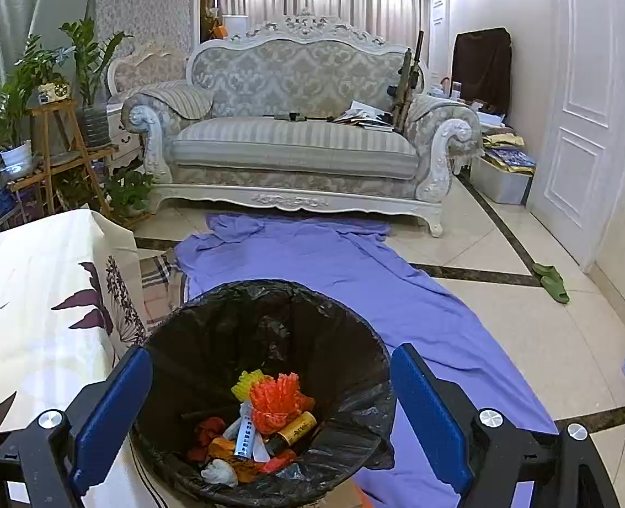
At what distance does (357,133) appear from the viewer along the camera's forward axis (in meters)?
1.572

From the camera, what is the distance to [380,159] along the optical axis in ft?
5.112

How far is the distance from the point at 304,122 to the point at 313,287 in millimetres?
858

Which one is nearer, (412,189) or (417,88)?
(412,189)

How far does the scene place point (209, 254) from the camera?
57.41 inches

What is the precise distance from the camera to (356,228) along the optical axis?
5.618ft

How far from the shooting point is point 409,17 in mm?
4547

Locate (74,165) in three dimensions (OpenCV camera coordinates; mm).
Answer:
(-1025, -398, 1183)

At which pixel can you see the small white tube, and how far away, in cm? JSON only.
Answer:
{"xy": [242, 435], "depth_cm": 35.6}

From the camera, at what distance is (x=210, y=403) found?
0.386 meters

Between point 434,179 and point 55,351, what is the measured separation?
1677mm

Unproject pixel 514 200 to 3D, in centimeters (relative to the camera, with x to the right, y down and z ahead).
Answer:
(159.1, -41.6, 229.8)

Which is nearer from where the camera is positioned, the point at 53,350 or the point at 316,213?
the point at 53,350

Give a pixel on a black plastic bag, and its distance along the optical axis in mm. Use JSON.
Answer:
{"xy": [354, 344], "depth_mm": 379}

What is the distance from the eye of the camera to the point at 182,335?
14.67 inches

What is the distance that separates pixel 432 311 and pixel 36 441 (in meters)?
1.302

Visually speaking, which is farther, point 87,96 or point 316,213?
point 316,213

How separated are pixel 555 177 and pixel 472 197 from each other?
684 millimetres

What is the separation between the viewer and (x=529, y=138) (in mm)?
2246
